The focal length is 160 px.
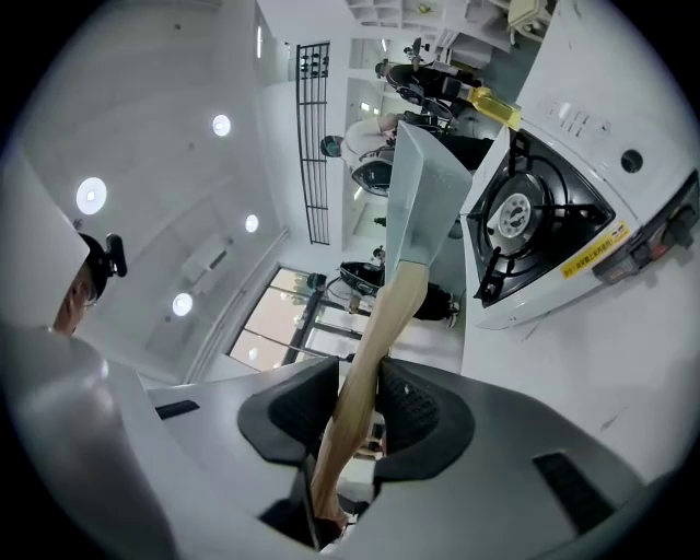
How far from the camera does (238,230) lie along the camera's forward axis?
4.034m

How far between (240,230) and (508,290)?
5428 mm

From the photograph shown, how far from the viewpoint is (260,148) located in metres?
3.608

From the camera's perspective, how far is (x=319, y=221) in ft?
16.664

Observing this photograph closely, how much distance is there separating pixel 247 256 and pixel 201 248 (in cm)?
144.6

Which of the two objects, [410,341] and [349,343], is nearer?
[410,341]

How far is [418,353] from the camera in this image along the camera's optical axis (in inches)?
120.96

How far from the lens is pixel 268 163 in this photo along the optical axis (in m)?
3.884

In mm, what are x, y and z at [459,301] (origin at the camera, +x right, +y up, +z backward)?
(1208, -257, -1716)

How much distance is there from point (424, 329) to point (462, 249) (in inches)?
78.58

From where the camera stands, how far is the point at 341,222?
193.52 inches

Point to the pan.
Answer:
(421, 203)

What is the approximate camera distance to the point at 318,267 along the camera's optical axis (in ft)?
16.777

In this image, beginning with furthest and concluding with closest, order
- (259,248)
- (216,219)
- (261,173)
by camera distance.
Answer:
1. (259,248)
2. (261,173)
3. (216,219)

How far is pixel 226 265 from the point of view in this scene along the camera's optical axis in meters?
3.891

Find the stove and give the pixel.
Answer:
(569,230)

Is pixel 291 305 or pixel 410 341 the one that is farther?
pixel 291 305

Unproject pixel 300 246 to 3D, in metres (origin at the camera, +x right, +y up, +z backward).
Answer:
(-1.909, 1.129, -5.530)
